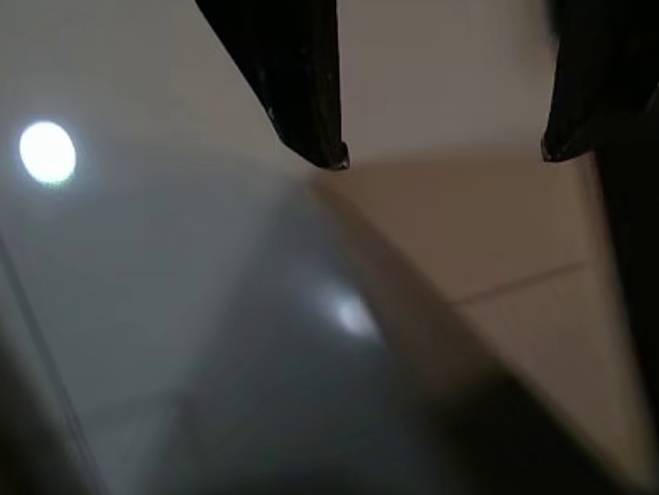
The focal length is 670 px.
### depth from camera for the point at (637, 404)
747 millimeters or so.

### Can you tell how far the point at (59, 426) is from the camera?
Estimated at 676 millimeters.

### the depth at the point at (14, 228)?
630 millimeters, roughly.

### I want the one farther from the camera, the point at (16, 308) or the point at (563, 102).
The point at (16, 308) lies farther out.

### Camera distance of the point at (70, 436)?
Estimated at 682 millimeters.

